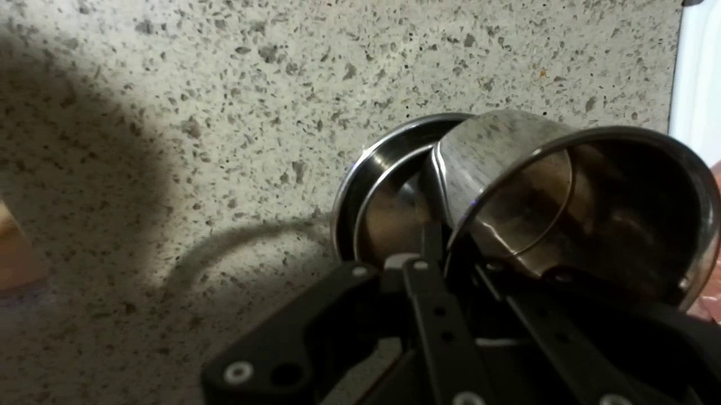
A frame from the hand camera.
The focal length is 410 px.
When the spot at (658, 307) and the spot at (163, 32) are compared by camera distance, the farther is the spot at (163, 32).
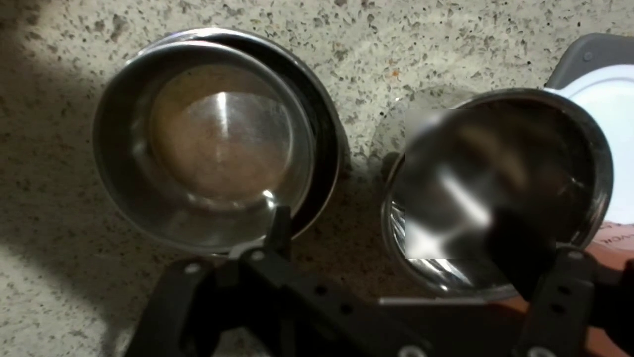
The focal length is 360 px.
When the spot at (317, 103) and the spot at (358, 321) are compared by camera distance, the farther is the spot at (317, 103).
